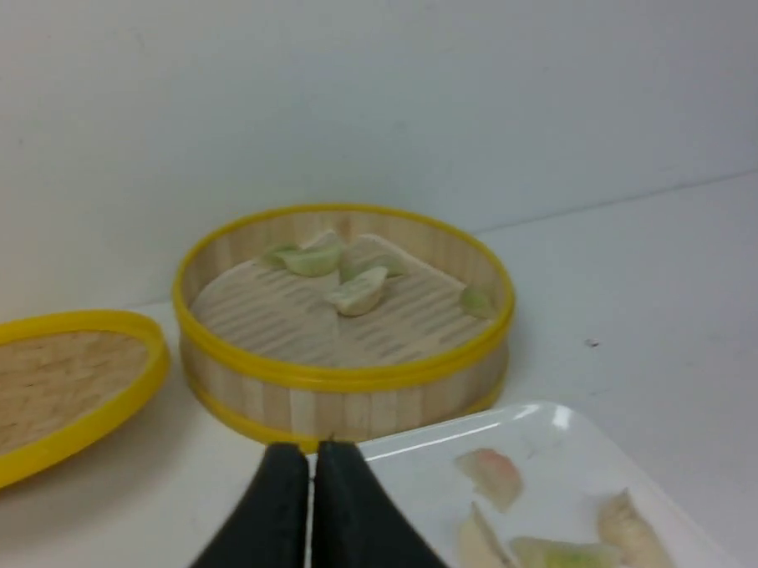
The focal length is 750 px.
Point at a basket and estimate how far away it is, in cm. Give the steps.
Location: (342, 400)
Opposite edges: (180, 333), (515, 311)
Size in the image = sqrt((515 - 180)**2 + (333 - 311)**2) = 336 px
True size ~ 23.4 cm
Distance from the camera = focal length * true size / size in the image = 750 * 23.4 / 336 = 52.2 cm
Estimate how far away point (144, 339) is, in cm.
52.3
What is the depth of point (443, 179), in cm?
73.6
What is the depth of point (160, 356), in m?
0.475
